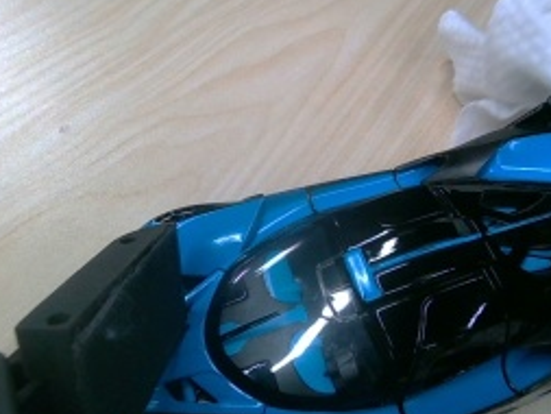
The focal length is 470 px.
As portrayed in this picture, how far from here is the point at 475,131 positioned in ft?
0.533

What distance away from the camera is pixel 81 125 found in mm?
161

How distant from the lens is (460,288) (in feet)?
0.299

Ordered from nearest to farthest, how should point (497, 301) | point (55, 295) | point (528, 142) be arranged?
point (55, 295)
point (497, 301)
point (528, 142)

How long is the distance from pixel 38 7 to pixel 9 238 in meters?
0.109

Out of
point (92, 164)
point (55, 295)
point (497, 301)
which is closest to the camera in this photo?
point (55, 295)

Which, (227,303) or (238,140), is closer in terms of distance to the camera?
(227,303)

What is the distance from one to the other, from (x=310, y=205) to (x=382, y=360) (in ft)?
0.137

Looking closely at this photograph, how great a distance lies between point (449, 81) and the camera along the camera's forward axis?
0.180 meters

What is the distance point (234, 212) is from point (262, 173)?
0.042m

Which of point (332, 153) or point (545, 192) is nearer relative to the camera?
point (545, 192)

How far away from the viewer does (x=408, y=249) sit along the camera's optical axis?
3.71 inches

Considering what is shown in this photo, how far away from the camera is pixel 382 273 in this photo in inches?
3.62

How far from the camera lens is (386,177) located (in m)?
0.115

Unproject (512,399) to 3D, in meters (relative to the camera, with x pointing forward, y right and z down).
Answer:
(0.089, 0.048, 0.039)

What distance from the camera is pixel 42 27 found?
0.625 ft

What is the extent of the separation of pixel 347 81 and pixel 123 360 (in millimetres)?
138

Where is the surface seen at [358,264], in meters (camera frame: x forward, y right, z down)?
(0.094, 0.017, 0.012)

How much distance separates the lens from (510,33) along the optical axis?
13.6cm

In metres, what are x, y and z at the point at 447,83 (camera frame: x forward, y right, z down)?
(0.180, 0.067, -0.048)

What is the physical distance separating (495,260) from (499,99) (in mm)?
78

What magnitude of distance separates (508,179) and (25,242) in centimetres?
13.0

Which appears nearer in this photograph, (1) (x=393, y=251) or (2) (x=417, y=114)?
(1) (x=393, y=251)
